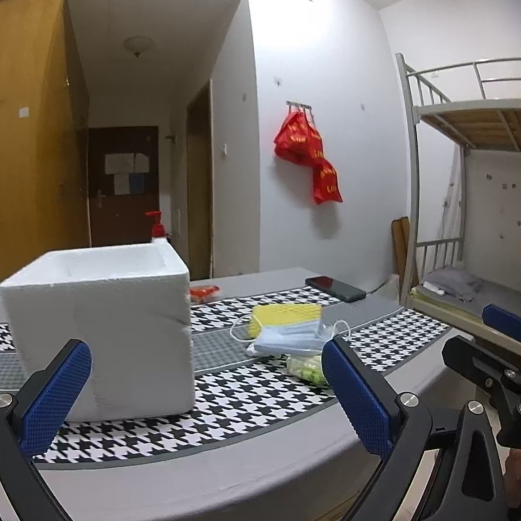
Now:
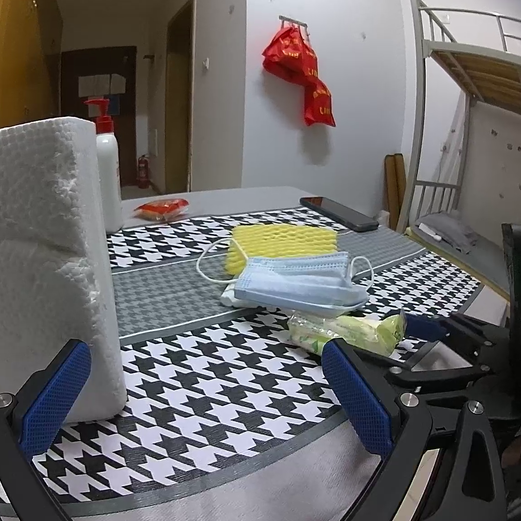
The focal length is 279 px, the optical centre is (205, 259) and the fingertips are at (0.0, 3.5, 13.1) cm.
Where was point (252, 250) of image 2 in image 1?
[265, 321]
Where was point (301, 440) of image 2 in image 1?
[293, 419]
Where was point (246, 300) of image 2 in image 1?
[261, 351]
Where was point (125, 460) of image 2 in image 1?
[196, 429]
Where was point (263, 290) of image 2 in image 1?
[271, 344]
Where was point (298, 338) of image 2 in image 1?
[292, 370]
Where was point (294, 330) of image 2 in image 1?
[289, 366]
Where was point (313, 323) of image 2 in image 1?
[300, 360]
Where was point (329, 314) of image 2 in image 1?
[309, 354]
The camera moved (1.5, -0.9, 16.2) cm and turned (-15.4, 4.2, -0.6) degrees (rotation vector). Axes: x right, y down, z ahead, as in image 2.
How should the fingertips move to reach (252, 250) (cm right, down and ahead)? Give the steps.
Same point in image 1: (265, 321)
Lens distortion: too large to triangulate
Depth ≈ 26.6 cm
Right of the camera = (x - centre x) * depth / focal length = (252 - 205) * 26.6 / 279 = 4.5 cm
Down from the camera = (y - centre y) * depth / focal length = (250 - 259) * 26.6 / 279 = -0.9 cm
Offset = (right, down, depth) - fingertips = (4.5, -0.9, 26.6) - (0.0, 3.5, 13.1) = (4.5, -4.4, 13.5) cm
Is that point where the fingertips would close? no
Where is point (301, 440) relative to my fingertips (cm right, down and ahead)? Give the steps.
Same point in image 1: (293, 419)
Lens distortion: noticeable, but triangulation still works here
Corrected for the turn = (293, 419) rotated by (15.4, -4.2, 0.6) degrees = (262, 330)
Disparity in y = 330 - 440 = -110 px
Pixels from centre = 330 - 259 = 71 px
Depth = (focal length * move down - pixels from centre * move ahead) / disparity = (279 * (-0.9) - 71 * 16.2) / (-110) = (-251.1 - 1150.2) / (-110) = -1401.3 / (-110) = 12.7 cm
Right of the camera ≈ 5.5 cm
Down from the camera ≈ 10.3 cm
Offset = (right, down, depth) - fingertips = (5.5, 10.3, 12.7) - (0.0, 3.5, 13.1) = (5.5, 6.8, -0.4) cm
Is that point where the fingertips would close? no
